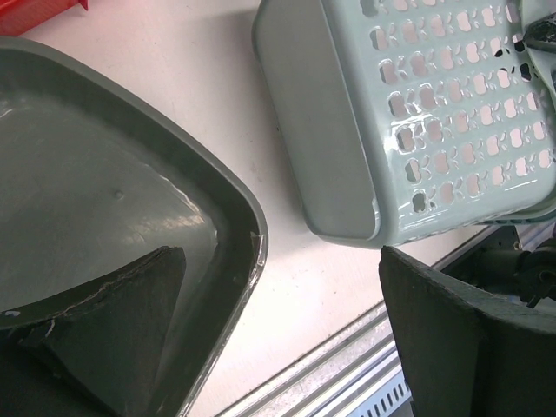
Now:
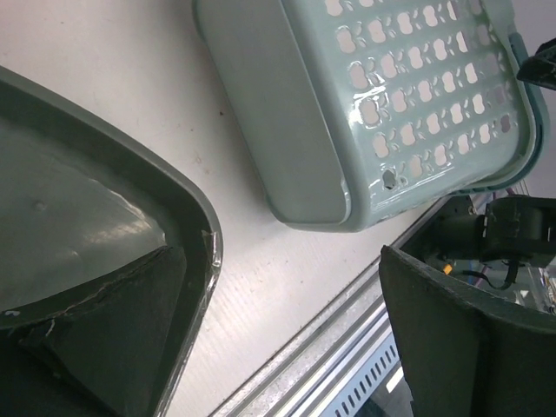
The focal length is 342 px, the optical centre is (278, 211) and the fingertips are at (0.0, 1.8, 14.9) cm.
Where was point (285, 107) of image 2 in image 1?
[328, 127]
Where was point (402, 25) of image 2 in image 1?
[444, 60]
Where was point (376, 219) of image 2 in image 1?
[403, 239]
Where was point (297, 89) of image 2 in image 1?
[340, 112]
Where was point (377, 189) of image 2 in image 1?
[406, 211]
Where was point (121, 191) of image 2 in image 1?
[185, 190]
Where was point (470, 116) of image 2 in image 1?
[506, 149]
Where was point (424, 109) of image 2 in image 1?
[459, 139]
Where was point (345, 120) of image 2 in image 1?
[381, 144]
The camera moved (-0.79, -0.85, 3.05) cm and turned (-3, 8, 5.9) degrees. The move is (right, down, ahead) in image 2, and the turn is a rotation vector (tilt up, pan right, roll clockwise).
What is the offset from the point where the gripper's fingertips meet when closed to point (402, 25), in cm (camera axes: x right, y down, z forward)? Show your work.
Match in image 1: (444, 60)
Lens distortion: small
With the camera's turn undone = (444, 60) rotated by (3, -8, -5.9) degrees = (375, 33)
Disparity in x = 375 - 402 = -27 px
Pixels from centre = 375 - 278 = 97 px
Depth = (focal length × move right - pixels from centre × move ahead) / disparity = (342 × (-0.79) - 97 × 3.05) / (-27) = (-270.18 - 295.85) / (-27) = -566.03 / (-27) = 21.0 cm
Right of the camera ≈ 7.7 cm
Down from the camera ≈ -11.6 cm
Offset = (right, down, depth) - fingertips = (7.7, -11.6, 21.0) - (0.0, 1.8, 14.9) = (7.7, -13.4, 6.1) cm
Would the fingertips close on that exact spot? no
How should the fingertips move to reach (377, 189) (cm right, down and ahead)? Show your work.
Match in image 1: (406, 211)
Lens distortion: small
With the camera's turn undone = (406, 211) rotated by (3, -8, -5.9) degrees = (353, 183)
Disparity in x = 353 - 377 = -24 px
Pixels from centre = 353 - 278 = 75 px
Depth = (focal length × move right - pixels from centre × move ahead) / disparity = (342 × (-0.79) - 75 × 3.05) / (-24) = (-270.18 - 228.75) / (-24) = -498.93 / (-24) = 20.8 cm
Right of the camera = (x - centre x) × depth / focal length = (377 - 278) × 20.8 / 342 = 6.0 cm
Down from the camera = (y - centre y) × depth / focal length = (189 - 211) × 20.8 / 342 = -1.3 cm
Offset = (right, down, depth) - fingertips = (6.0, -1.3, 20.8) - (0.0, 1.8, 14.9) = (6.0, -3.1, 5.9) cm
Would the fingertips close on that exact spot? no
